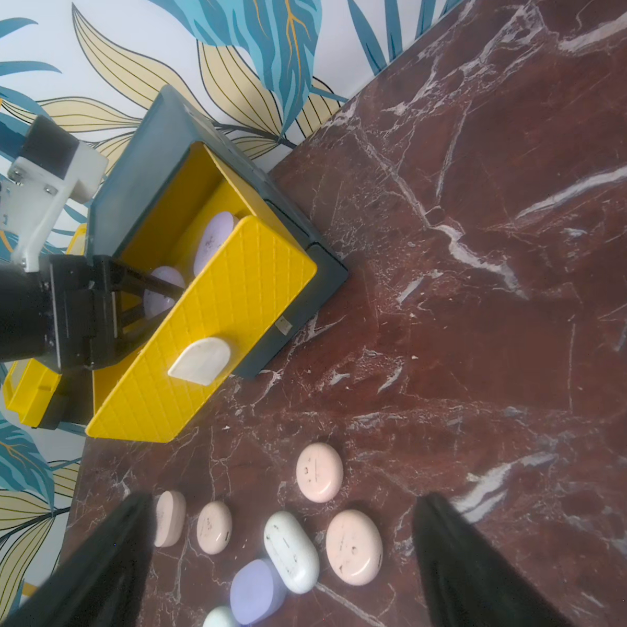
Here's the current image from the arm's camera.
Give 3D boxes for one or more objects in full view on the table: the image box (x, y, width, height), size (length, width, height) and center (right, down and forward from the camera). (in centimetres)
white oval soap: [326, 510, 57, 76]; [4.7, 4.5, 2.2]; [3.7, 18.0, 30.2] cm
white oval soap: [264, 511, 56, 84]; [6.0, 3.9, 2.4]; [-1.7, 20.6, 33.2] cm
white oval soap: [296, 443, 47, 60]; [4.5, 4.3, 2.1]; [1.0, 14.2, 34.4] cm

